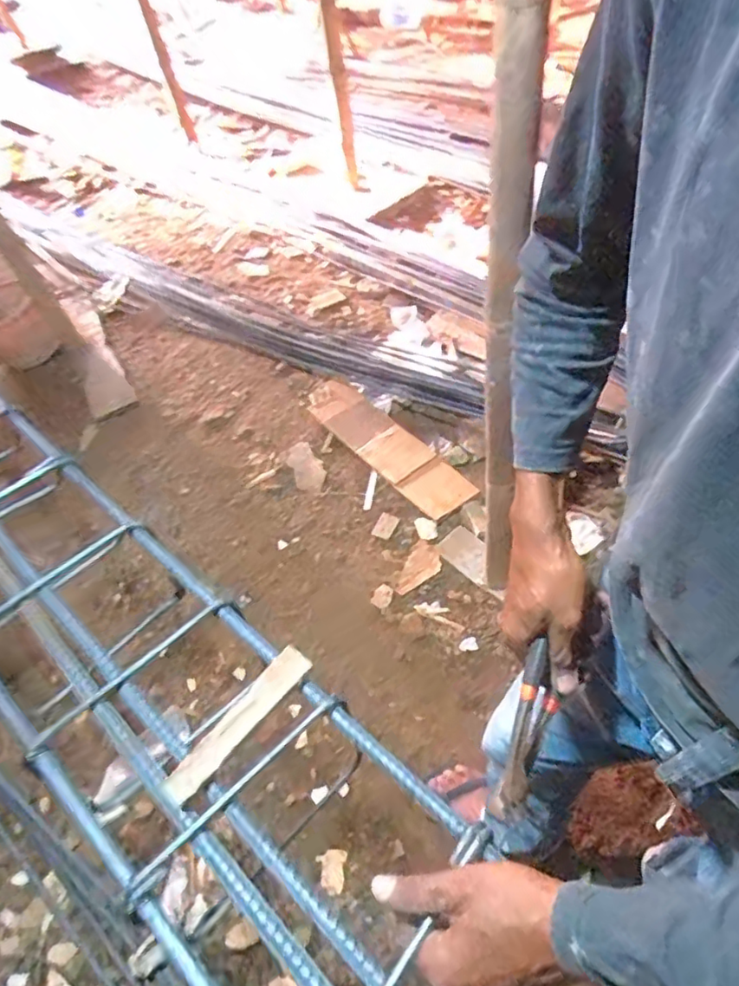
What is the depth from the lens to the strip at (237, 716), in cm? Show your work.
Edges: (302, 654), (169, 797)
True span parallel to the image plane ~ 16.3 cm
Span in pixels = sqrt((302 - 169)**2 + (797 - 654)**2) = 195 px
Focal length ~ 600 px
Distance from the camera = focal length * true span / span in pixels = 600 * 16.3 / 195 = 50.2 cm
